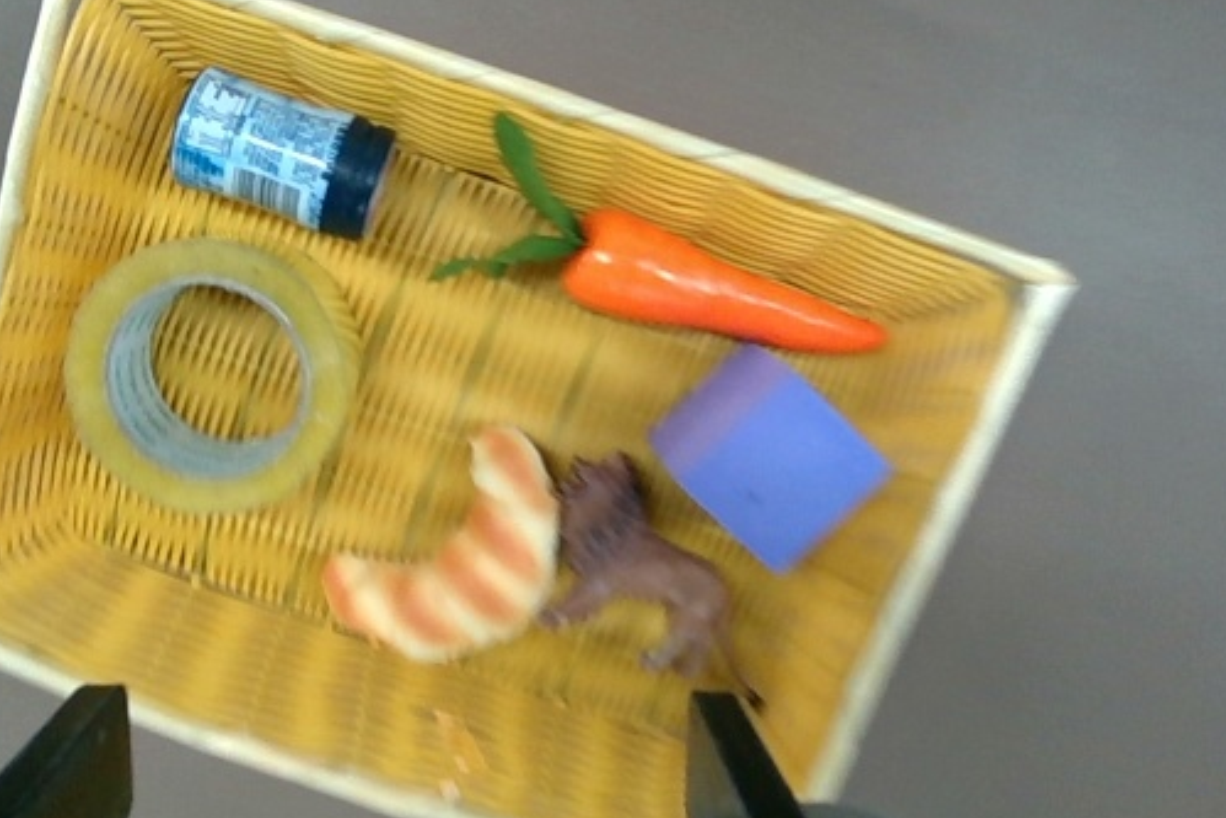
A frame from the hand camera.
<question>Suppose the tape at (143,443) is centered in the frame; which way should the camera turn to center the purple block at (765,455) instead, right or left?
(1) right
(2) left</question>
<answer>1</answer>
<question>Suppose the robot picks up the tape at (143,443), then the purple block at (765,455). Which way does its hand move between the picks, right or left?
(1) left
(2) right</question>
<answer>2</answer>
